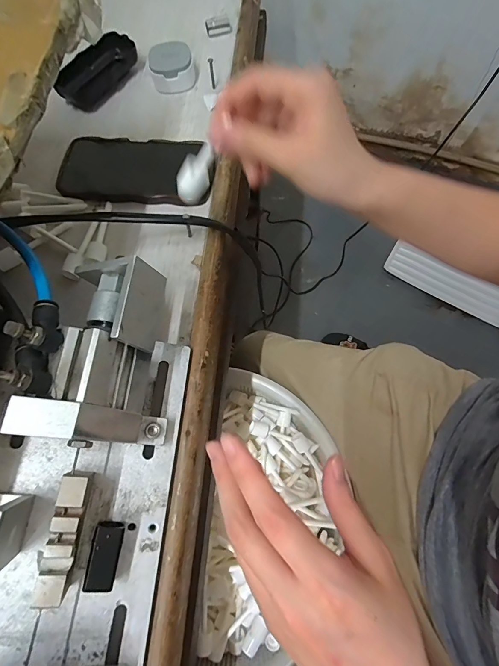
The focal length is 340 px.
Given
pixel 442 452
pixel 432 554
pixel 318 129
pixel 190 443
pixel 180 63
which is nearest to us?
pixel 318 129

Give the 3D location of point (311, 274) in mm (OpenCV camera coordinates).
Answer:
(205, -195, 1120)

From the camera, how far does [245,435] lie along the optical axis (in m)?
0.46

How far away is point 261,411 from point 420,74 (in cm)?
111.7

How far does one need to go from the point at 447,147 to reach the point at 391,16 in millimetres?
436

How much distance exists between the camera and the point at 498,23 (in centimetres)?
79.0

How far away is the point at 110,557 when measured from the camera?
0.720 feet

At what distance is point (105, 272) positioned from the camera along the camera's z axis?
0.25m

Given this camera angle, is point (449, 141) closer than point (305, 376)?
No

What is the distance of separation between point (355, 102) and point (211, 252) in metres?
1.13

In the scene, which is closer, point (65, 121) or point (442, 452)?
point (442, 452)

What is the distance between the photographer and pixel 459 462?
1.053 feet

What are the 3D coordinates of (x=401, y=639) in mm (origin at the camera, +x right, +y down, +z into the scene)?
(74, 148, 163)

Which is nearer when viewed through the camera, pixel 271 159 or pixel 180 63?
pixel 271 159

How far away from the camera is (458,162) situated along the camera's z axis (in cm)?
117.2

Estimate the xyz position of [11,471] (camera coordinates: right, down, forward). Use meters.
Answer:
(-0.163, 0.095, 0.232)

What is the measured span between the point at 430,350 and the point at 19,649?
1067 mm

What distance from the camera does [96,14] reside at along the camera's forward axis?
261 mm

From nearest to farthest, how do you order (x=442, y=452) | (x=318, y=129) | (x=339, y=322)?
(x=318, y=129)
(x=442, y=452)
(x=339, y=322)

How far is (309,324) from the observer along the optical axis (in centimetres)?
109.9

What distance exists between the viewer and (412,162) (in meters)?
1.22

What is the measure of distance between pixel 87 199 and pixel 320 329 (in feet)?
2.77

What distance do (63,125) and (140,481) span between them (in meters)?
0.42
